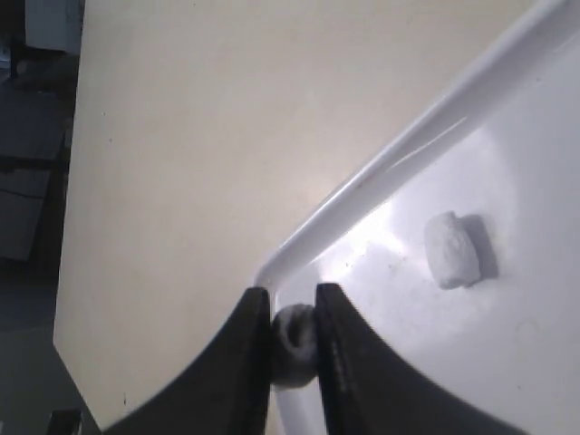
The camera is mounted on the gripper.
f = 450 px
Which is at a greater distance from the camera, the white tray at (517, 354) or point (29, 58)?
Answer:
point (29, 58)
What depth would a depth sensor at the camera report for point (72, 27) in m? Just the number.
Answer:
1.354
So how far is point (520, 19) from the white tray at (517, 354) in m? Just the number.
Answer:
0.125
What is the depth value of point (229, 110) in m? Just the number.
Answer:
0.349
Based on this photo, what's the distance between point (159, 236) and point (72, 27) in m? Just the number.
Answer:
1.187
